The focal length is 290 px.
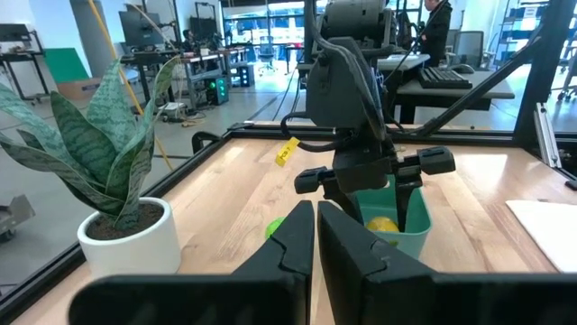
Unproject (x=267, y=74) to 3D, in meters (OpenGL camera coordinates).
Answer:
(-0.383, 1.481, -4.758)

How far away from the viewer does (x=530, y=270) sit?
1.082ft

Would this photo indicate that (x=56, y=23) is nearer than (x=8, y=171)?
No

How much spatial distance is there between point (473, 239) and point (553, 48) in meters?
0.496

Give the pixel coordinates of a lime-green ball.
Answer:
(274,228)

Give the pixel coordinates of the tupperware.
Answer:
(416,217)

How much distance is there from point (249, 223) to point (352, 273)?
380 mm

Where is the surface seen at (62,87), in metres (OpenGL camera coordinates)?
(-3.739, 1.281, -4.730)

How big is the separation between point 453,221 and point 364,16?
30.9 centimetres

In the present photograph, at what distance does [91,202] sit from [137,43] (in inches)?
164.11

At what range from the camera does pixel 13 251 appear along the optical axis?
1.732 m

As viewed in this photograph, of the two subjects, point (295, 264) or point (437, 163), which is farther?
point (437, 163)

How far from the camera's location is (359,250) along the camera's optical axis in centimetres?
6.8

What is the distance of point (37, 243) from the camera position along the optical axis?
5.870ft

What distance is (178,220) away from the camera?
0.448m

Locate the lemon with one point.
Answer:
[380, 224]

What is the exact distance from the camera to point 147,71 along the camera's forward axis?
3.720m

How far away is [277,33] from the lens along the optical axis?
4.500 meters

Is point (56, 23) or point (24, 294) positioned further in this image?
point (56, 23)

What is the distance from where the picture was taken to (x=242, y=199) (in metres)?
0.500
